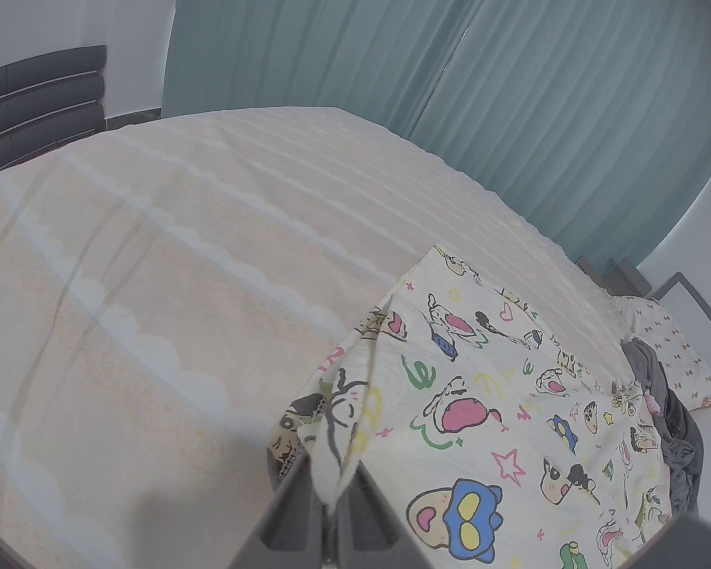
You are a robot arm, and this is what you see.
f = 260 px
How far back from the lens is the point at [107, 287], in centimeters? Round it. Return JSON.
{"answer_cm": 10}
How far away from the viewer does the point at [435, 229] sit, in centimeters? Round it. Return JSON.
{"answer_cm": 36}
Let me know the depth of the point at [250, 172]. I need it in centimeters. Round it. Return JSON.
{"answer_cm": 26}
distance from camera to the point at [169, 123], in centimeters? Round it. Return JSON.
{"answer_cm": 30}
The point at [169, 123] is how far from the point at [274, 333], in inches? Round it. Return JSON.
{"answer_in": 16}
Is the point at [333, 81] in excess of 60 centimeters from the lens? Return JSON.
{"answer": true}
